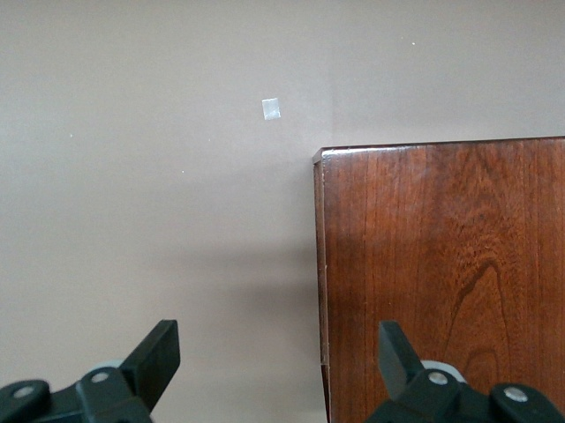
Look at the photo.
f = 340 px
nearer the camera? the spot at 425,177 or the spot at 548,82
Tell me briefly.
Looks like the spot at 425,177.
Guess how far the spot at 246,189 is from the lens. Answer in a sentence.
It's 0.534 m away.
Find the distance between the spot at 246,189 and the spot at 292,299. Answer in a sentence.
I'd say 0.190 m.
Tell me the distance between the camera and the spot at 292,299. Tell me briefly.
Depth: 0.553 m.
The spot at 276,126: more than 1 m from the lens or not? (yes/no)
No.
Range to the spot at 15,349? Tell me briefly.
0.580 m or so.
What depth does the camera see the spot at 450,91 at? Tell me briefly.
About 0.505 m from the camera.
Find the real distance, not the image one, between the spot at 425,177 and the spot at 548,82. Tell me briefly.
Around 0.356 m.
